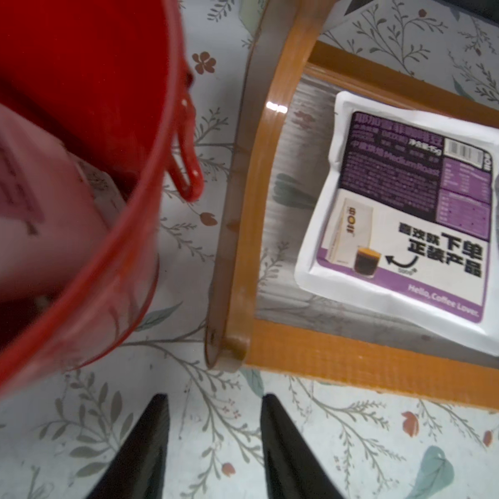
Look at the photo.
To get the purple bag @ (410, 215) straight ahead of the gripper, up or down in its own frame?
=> up
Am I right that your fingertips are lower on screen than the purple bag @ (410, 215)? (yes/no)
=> yes
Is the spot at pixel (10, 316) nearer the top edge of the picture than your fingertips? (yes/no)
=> yes
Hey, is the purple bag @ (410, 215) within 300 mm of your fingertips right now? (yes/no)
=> yes
